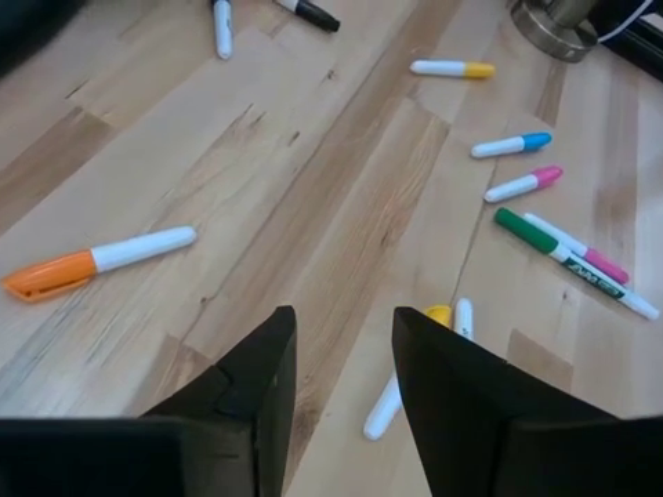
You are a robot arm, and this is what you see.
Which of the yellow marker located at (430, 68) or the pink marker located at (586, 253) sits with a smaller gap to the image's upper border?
The yellow marker
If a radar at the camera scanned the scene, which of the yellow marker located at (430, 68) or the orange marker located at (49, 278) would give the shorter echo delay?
The orange marker
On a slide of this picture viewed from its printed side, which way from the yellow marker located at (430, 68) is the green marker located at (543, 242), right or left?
Right
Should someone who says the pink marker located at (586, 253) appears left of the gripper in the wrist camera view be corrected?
Yes
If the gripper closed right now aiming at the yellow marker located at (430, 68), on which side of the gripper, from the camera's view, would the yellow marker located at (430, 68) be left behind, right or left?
Right
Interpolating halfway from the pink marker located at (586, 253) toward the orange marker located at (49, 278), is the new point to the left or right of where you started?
Left
